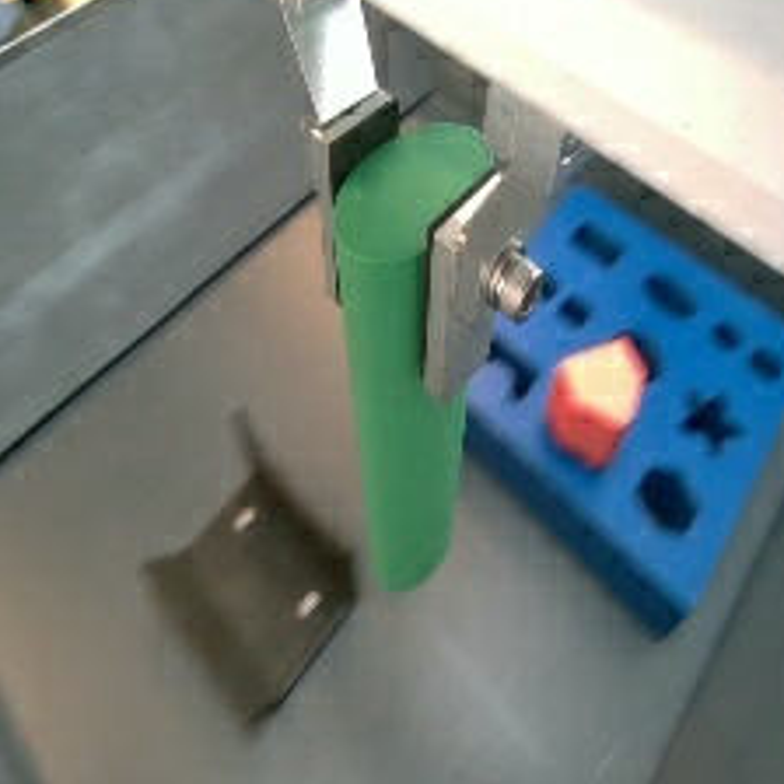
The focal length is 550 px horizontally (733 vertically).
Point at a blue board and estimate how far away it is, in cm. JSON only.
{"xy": [729, 390], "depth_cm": 42.7}
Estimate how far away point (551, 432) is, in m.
0.406
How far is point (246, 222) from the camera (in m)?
0.564
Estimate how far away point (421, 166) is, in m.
0.131
